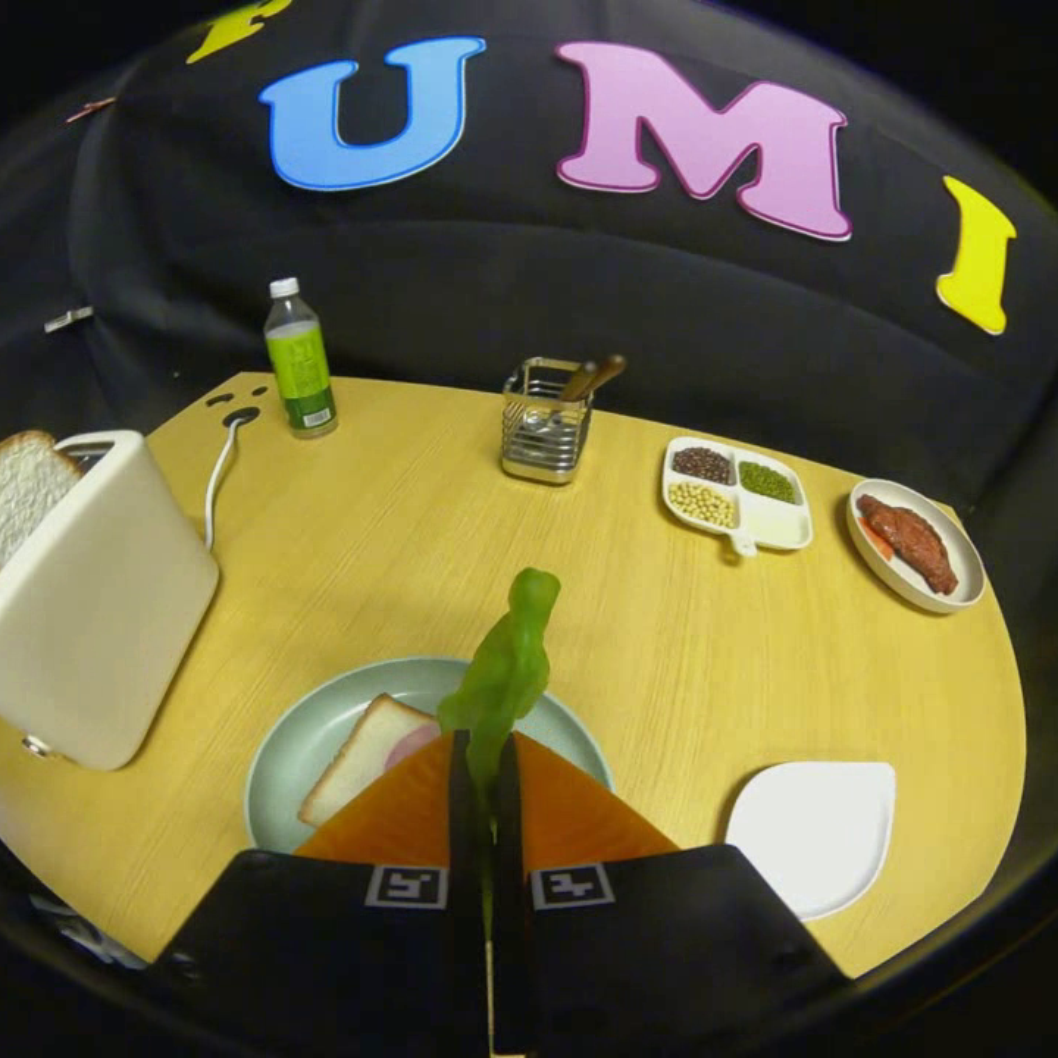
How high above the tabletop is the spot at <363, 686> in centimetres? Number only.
2.8
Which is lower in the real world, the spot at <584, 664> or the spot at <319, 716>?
spot at <584, 664>
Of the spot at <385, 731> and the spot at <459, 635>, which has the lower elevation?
spot at <459, 635>
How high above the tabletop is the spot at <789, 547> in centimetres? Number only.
2.0
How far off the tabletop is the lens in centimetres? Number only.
29.4
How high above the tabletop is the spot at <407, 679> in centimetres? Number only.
2.7
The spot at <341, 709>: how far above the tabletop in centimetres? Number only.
2.1
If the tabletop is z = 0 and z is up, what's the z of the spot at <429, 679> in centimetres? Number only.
2.5
